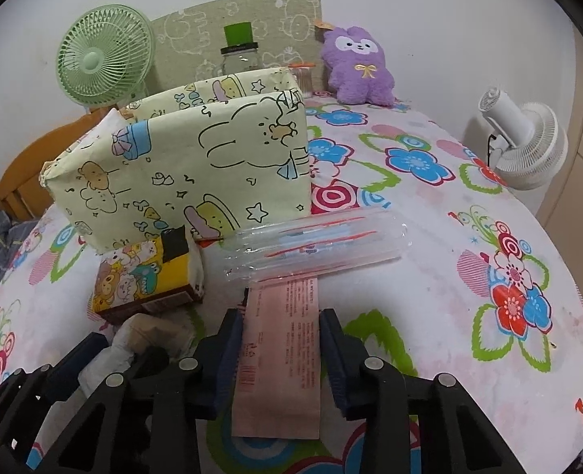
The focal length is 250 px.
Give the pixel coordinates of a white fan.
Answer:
[524, 142]

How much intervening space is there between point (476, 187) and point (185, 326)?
11.48 inches

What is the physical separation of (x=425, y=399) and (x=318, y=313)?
0.231 feet

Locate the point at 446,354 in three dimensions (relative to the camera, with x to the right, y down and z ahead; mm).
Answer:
(83, 59, 102)

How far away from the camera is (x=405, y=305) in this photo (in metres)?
0.127

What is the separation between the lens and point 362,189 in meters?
0.207

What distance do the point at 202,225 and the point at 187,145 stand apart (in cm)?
5.9

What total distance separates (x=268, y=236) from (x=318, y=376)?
79 millimetres

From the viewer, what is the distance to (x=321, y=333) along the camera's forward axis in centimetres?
10.8

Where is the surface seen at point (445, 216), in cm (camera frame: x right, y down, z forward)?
(12.7, -1.9, 17.7)

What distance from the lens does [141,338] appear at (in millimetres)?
101

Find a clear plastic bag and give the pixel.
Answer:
[318,244]

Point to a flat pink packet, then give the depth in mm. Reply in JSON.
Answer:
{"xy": [281, 357], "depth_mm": 106}

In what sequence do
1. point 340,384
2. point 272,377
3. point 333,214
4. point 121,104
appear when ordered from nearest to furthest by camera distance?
point 340,384 → point 272,377 → point 333,214 → point 121,104

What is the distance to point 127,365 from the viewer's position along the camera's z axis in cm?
9.1

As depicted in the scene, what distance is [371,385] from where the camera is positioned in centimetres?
6.7

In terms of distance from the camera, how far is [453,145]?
286 millimetres

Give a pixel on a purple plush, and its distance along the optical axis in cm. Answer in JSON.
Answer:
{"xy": [358, 66], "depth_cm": 38.5}

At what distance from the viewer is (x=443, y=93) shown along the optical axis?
0.515 meters

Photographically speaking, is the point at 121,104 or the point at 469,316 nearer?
the point at 469,316

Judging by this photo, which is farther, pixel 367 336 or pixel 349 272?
pixel 349 272

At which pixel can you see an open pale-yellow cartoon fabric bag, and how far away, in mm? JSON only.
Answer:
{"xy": [184, 167], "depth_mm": 127}
